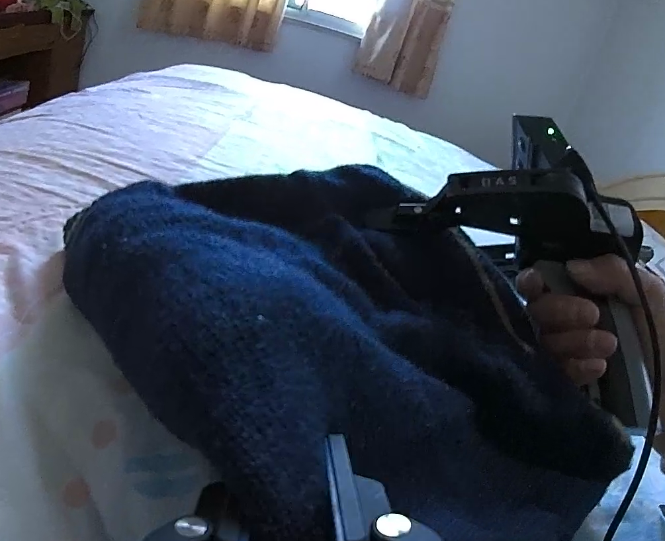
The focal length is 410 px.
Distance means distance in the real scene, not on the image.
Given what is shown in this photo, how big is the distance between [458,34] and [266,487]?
2.293 meters

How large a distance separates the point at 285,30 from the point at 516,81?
1.250m

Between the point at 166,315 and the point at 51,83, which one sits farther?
the point at 51,83

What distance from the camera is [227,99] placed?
2.600 ft

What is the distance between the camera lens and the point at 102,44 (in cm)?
174.1

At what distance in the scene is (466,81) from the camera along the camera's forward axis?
194.9 centimetres

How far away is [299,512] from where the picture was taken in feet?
0.263

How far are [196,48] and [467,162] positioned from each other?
1522mm

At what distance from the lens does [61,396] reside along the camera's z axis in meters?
0.140

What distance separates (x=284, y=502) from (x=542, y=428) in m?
0.145

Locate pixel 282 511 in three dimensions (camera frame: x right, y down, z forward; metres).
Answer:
(-0.010, 0.054, 0.079)

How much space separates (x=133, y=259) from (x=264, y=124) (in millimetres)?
591

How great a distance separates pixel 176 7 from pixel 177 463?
2234mm

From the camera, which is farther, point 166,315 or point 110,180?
point 110,180

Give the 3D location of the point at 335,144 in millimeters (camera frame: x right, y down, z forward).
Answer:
(8, -227, 706)

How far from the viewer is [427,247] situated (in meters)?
0.253

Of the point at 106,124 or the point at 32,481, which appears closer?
the point at 32,481

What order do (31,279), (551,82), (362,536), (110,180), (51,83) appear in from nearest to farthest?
(362,536), (31,279), (110,180), (51,83), (551,82)

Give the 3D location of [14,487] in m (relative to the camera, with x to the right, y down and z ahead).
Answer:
(-0.117, 0.075, 0.098)

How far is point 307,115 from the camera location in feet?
2.879

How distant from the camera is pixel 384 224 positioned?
26.3 centimetres

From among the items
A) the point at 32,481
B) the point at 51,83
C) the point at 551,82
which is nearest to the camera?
the point at 32,481

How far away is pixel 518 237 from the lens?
0.742 feet
